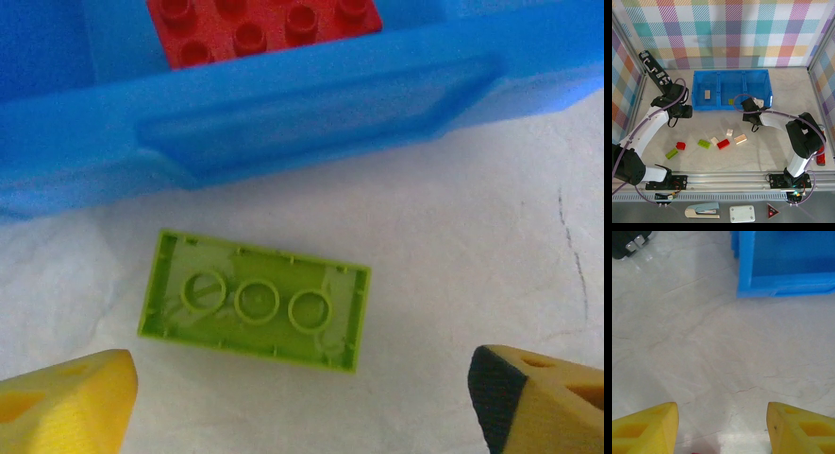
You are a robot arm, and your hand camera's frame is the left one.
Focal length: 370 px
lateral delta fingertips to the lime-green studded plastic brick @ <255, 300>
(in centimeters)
Left 1.4 centimeters.
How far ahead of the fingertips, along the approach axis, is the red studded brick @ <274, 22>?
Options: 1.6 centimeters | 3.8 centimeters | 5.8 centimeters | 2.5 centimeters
5.8 centimeters
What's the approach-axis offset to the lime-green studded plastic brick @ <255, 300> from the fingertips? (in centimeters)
2.3 centimeters.
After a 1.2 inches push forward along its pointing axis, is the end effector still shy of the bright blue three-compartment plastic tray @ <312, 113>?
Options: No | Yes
No
